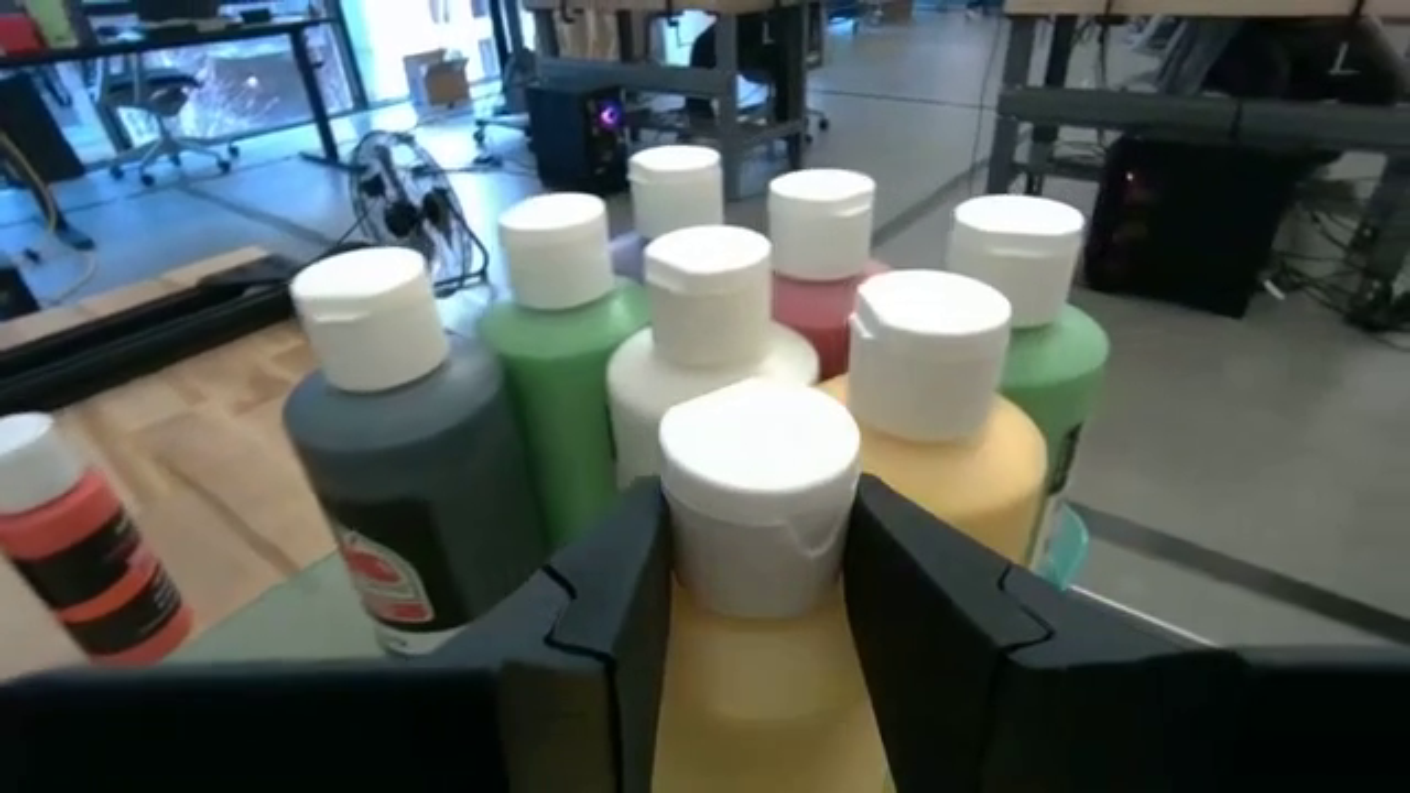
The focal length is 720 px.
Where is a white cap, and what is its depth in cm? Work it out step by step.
Position in the image: (1016, 234)
Edges: (950, 248), (1073, 270)
Size in pixels = sqrt((1073 - 950)**2 + (270 - 248)**2) = 125 px
Actual size ~ 2.7 cm
Distance = focal length * actual size / size in pixels = 720 * 2.7 / 125 = 15.6 cm
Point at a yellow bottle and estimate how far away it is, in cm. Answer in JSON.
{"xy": [952, 443], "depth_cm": 12.6}
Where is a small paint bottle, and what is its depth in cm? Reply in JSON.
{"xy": [76, 549], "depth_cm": 23.7}
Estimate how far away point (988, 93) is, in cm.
433.5
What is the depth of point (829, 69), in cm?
525.6
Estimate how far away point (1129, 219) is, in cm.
220.9
